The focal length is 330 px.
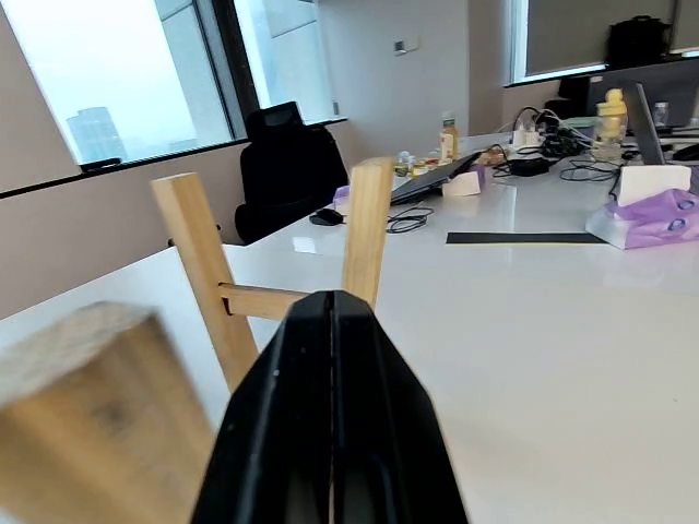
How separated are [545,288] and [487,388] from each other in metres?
0.21

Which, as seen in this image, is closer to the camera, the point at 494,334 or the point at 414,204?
the point at 494,334

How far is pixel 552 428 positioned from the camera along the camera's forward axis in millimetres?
272

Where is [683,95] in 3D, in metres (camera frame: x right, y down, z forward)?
(1.149, -0.622, 1.078)

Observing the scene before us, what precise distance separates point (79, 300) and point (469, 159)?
1.01 metres

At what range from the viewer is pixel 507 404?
0.982 feet

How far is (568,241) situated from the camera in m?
0.56

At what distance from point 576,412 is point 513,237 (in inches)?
15.44

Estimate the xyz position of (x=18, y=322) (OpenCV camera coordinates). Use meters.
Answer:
(-0.628, 0.080, 0.642)

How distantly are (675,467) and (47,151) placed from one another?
1665mm

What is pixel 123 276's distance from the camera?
76.9cm

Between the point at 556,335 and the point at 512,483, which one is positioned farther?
the point at 556,335

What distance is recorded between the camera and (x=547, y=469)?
244 mm

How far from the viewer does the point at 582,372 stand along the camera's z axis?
31.6 cm

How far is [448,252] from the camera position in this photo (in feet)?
1.96

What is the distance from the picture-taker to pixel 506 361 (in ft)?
1.13

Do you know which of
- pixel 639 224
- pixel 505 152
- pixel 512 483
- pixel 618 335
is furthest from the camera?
pixel 505 152

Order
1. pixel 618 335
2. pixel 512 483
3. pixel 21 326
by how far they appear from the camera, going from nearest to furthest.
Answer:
pixel 512 483 → pixel 618 335 → pixel 21 326

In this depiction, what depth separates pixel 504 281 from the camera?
0.48 meters

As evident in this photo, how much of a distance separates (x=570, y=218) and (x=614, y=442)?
20.05 inches

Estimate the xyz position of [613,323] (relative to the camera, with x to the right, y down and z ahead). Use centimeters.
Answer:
(30.2, 4.6, 36.5)

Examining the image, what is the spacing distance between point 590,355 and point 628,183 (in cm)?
33.5
